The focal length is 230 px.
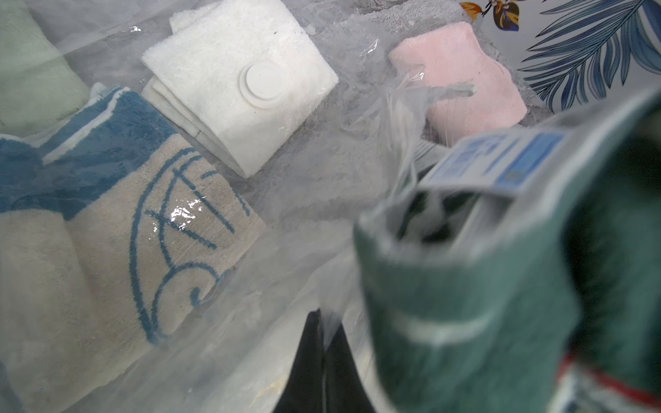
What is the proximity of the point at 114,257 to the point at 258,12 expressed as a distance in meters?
0.304

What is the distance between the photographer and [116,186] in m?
0.179

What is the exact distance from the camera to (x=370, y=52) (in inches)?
13.44

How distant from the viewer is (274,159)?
0.858 ft

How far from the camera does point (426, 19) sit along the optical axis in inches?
15.50

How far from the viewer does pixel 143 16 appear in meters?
0.259

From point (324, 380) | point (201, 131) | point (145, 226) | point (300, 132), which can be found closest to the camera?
point (324, 380)

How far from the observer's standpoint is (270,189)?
0.831ft

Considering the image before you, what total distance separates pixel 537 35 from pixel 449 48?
205 mm

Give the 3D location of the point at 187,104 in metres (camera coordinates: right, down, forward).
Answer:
(-0.148, -0.093, 0.245)

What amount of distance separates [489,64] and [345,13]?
24.3cm

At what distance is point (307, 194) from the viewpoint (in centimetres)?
26.4

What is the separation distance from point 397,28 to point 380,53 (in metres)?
0.067

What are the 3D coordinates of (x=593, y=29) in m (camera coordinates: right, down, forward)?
(0.428, -0.254, 0.370)

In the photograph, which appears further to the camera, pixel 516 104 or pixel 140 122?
pixel 516 104

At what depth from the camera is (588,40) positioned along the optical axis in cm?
38.0

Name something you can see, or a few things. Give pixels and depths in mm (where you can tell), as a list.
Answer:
- vacuum bag [304, 200]: 262 mm
- green towel [482, 304]
- blue-and-beige towel [125, 214]: 177 mm
- white towel [232, 72]: 267 mm

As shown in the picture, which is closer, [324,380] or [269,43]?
[324,380]
